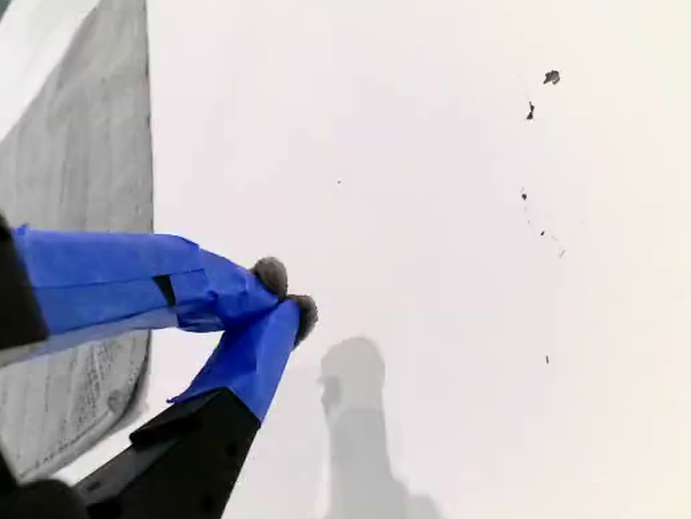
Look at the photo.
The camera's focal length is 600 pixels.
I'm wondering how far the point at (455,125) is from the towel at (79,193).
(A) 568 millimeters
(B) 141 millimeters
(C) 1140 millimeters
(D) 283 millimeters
D

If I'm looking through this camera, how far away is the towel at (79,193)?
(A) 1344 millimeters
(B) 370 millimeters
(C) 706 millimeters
B

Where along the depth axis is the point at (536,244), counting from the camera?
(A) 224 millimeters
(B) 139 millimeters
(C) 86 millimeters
B

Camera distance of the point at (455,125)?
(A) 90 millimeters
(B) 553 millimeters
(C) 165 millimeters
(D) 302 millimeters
C

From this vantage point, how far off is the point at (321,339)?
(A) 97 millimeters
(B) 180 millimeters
B

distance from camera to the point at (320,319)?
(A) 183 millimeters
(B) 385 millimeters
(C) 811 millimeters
A

